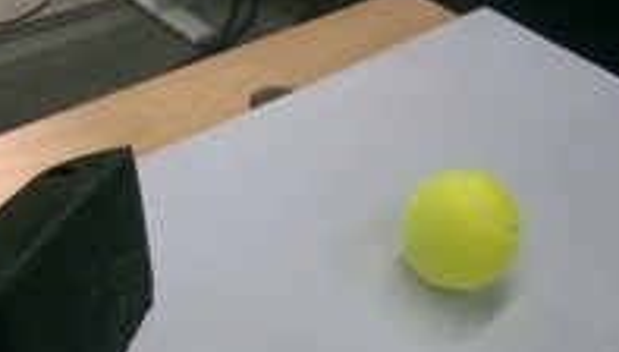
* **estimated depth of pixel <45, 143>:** 494 millimeters.
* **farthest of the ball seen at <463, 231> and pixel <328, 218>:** Pixel <328, 218>.
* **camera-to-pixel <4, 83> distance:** 1712 millimeters.
